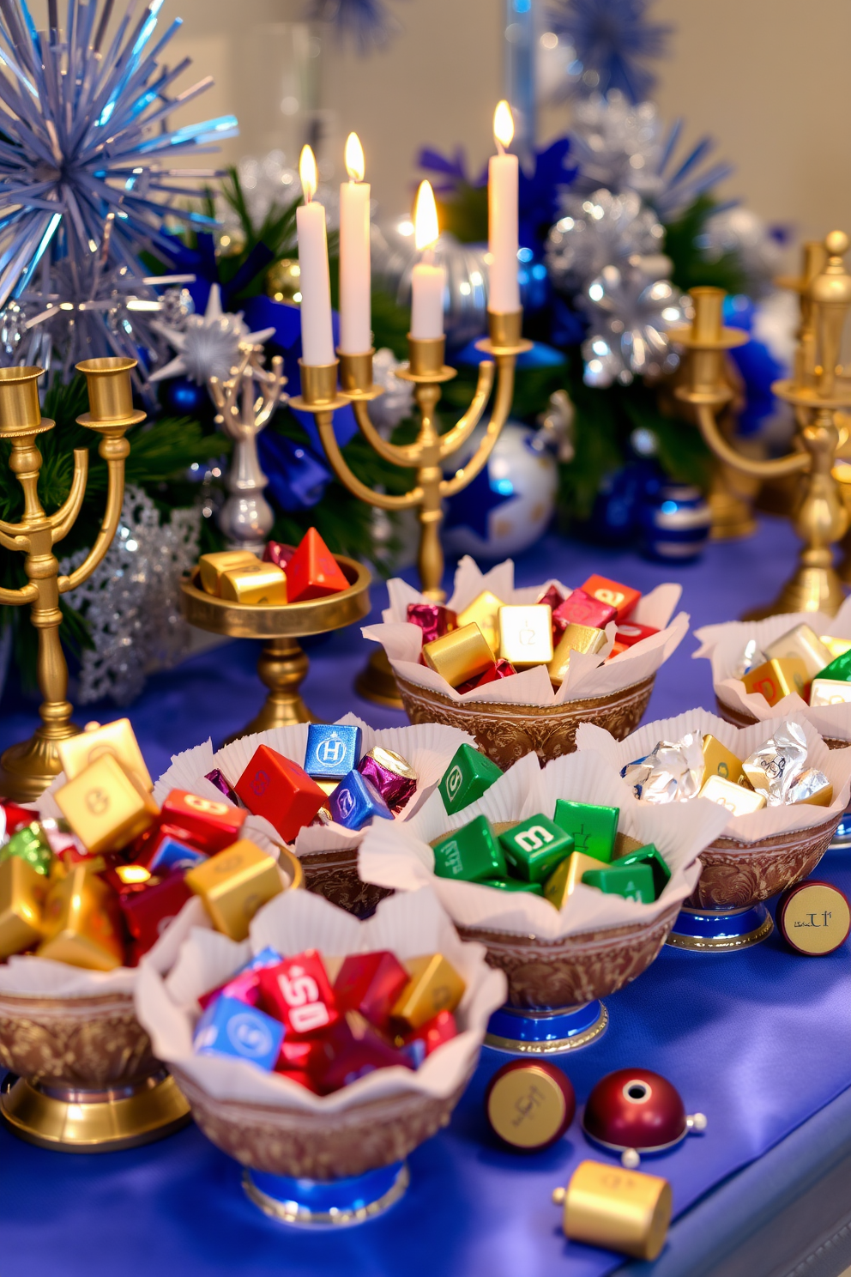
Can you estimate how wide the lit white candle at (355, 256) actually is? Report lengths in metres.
0.018 m.

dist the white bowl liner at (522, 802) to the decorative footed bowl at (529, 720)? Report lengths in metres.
0.094 m.

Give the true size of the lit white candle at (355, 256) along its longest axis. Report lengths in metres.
0.140 m.

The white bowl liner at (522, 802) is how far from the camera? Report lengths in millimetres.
1065 mm.

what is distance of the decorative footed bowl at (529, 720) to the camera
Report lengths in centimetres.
114.9 cm.

